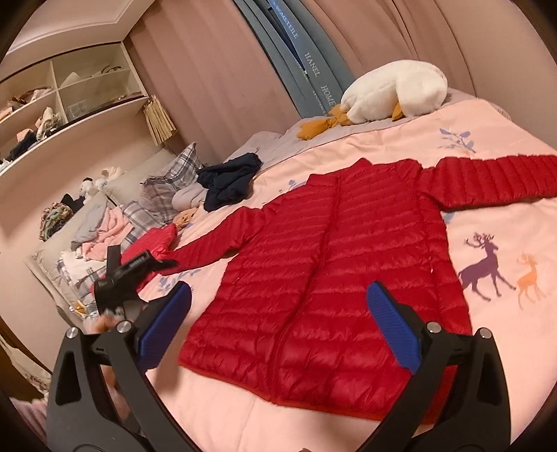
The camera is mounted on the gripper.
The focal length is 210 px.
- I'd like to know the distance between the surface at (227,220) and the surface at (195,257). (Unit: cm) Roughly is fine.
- 15 cm
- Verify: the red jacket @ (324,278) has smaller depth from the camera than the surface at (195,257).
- Yes
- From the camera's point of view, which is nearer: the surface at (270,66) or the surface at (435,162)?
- The surface at (435,162)
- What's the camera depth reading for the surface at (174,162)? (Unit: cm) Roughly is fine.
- 132 cm
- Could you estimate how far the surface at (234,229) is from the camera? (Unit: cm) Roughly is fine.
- 55 cm
